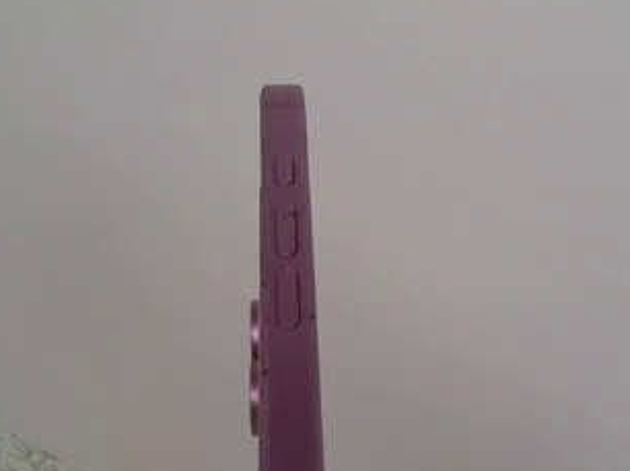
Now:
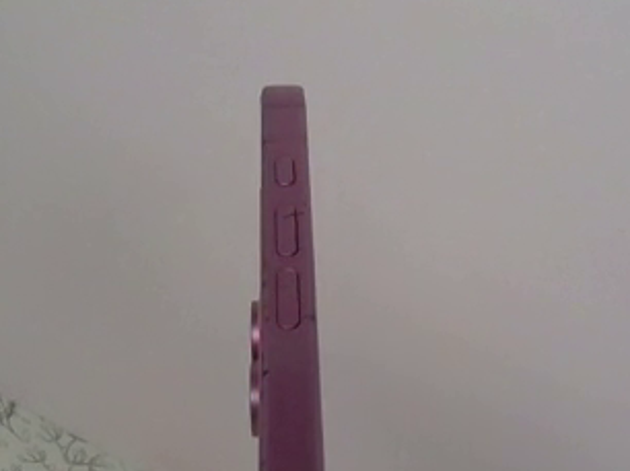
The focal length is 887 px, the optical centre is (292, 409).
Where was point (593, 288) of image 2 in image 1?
[553, 309]
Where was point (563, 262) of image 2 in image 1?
[523, 283]
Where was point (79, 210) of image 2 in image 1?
[50, 231]
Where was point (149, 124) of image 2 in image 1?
[119, 147]
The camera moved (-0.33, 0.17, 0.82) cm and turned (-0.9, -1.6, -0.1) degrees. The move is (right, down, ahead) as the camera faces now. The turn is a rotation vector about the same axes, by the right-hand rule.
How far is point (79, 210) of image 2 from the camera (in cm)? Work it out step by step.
Same point in image 1: (50, 231)
Lens distortion: small
With the camera's turn undone = (50, 231) rotated by (0.9, 1.6, 0.1) degrees = (76, 217)
Shift in y = 217 − 210 = 7 px, too small to triangulate
Depth ≈ 48.7 cm
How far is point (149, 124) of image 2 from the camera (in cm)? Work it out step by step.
Same point in image 1: (119, 147)
Lens distortion: small
With the camera's turn undone = (119, 147) rotated by (0.9, 1.6, 0.1) degrees = (144, 133)
Shift in y = 133 − 124 = 9 px, too small to triangulate
Depth ≈ 44.4 cm
